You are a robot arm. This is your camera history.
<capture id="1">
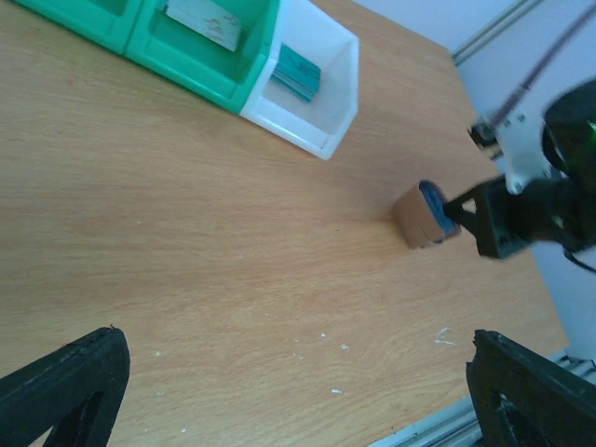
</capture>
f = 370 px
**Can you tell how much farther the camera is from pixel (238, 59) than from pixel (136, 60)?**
Approx. 9.4 centimeters.

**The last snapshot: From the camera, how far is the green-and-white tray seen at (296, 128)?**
Approx. 41.2 centimeters.

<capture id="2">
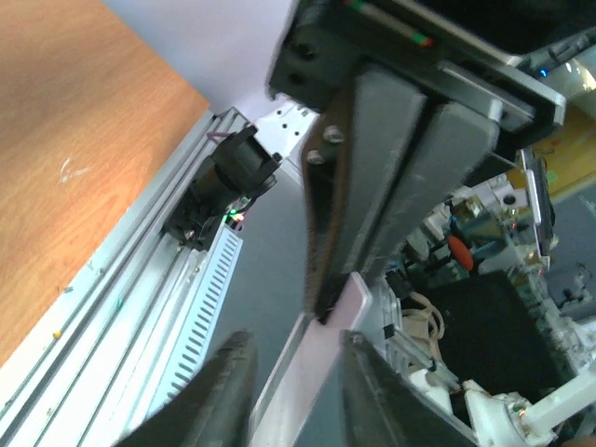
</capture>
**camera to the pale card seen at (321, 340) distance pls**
Approx. 11.4 centimeters.

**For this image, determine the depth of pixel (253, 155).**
Approx. 47.2 centimeters.

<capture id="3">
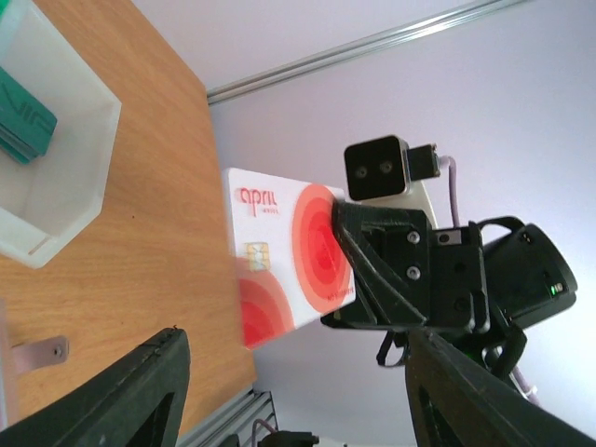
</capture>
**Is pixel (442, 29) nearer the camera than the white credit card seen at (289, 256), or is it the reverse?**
The white credit card seen at (289, 256).

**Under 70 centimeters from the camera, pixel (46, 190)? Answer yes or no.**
Yes.

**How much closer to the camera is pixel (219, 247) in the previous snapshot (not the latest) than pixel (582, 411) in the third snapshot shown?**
12.7 centimeters.

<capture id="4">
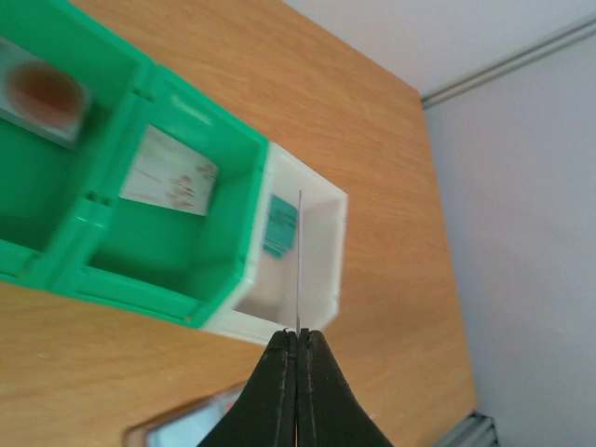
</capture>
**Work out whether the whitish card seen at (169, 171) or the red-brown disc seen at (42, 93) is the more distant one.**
The whitish card.

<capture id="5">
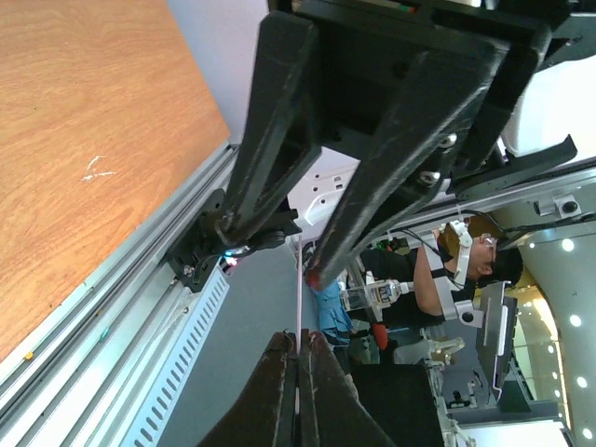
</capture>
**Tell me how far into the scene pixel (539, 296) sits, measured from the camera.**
Approx. 387.6 centimeters.

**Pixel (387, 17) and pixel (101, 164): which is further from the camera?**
Pixel (101, 164).

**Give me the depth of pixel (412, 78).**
Approx. 10.7 centimeters.

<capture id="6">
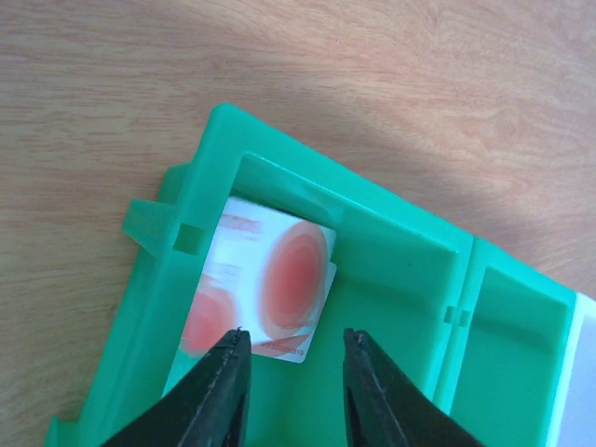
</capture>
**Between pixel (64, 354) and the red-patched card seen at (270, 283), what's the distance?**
Approx. 8.8 centimeters.

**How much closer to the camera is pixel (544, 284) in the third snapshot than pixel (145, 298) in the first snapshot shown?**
3.9 centimeters.

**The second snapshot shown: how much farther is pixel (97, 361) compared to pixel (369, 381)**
Approx. 27.7 centimeters.

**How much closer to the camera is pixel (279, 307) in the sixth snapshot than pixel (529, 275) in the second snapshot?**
314.8 centimeters.

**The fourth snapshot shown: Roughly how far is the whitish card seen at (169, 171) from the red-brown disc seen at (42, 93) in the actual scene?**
Approx. 11.2 centimeters.

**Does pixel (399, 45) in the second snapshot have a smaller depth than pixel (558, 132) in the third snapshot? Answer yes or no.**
Yes.

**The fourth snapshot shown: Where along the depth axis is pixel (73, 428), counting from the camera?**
Approx. 26.0 centimeters.

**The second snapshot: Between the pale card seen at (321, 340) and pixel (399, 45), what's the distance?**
Approx. 9.5 centimeters.

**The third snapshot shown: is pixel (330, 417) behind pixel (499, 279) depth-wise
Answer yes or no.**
Yes.

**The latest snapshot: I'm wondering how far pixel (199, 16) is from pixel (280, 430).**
Approx. 21.1 centimeters.

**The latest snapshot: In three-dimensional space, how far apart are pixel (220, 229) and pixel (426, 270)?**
Approx. 8.9 centimeters.

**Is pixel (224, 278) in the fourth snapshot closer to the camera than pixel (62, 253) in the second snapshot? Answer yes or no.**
Yes.

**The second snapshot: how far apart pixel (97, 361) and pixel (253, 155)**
Approx. 28.7 centimeters.

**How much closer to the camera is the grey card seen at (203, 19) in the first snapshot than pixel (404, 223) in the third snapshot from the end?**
24.0 centimeters.

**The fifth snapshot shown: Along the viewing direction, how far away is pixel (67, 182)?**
Approx. 34.6 centimeters.

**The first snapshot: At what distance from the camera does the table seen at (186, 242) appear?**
Approx. 33.2 centimeters.

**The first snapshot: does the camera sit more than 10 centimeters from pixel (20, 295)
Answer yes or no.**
Yes.

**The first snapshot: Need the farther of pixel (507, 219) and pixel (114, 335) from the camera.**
Pixel (507, 219).

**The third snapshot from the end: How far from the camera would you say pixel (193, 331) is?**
Approx. 33.9 centimeters.

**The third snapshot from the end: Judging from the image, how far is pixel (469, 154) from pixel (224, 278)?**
Approx. 71.0 centimeters.

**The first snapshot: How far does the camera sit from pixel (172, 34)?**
Approx. 40.5 centimeters.

